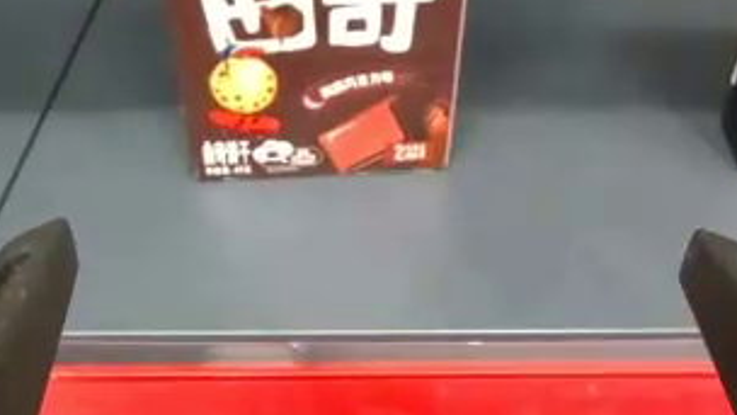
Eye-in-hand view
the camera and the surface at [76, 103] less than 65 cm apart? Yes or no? Yes.
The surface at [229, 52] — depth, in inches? 10.0 in or so.
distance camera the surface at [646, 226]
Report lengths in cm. 26.5 cm.
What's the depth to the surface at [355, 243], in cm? The depth is 25.7 cm.
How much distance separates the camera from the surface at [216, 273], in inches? Around 9.7 in.
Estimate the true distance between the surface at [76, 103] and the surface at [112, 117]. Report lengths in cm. My estimate is 2.0 cm.
